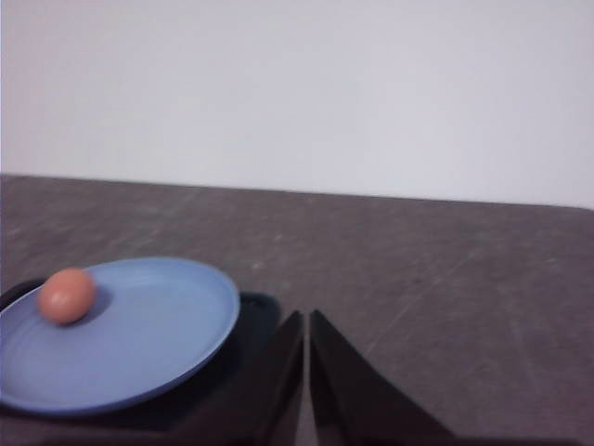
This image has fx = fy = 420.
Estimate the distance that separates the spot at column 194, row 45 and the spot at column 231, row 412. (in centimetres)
68.7

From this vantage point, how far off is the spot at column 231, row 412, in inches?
2.8

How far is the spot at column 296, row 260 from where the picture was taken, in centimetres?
51.9

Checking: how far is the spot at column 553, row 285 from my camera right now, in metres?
0.490

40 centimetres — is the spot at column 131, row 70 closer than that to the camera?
no

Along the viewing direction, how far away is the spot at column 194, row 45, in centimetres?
66.3

